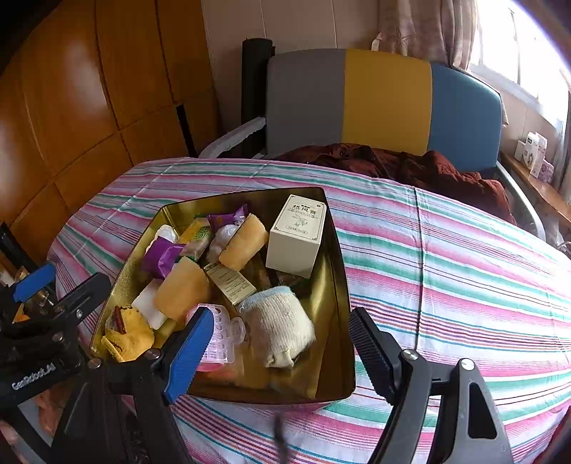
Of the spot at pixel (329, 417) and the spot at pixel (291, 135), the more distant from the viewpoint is the spot at pixel (291, 135).
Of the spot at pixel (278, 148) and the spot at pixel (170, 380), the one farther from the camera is the spot at pixel (278, 148).
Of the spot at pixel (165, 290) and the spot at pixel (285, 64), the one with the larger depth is the spot at pixel (285, 64).
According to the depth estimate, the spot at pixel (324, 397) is 17.0 cm from the camera.
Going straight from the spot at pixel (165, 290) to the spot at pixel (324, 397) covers 19.0 cm.
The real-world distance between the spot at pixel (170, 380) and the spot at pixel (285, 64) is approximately 113.9 cm.
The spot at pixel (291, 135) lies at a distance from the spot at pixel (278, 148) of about 10.2 cm.
